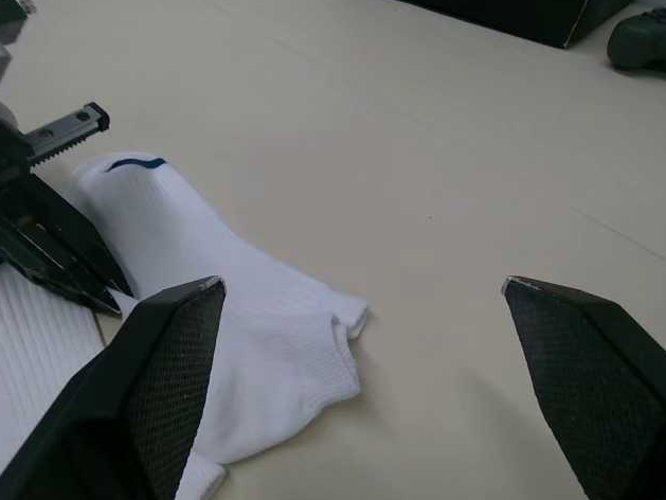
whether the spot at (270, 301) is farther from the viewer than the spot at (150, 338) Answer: yes
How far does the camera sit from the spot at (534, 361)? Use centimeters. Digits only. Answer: 8.9
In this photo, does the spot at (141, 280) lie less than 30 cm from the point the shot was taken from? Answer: yes
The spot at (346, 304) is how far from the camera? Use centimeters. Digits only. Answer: 18.8
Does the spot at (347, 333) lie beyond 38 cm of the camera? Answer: no
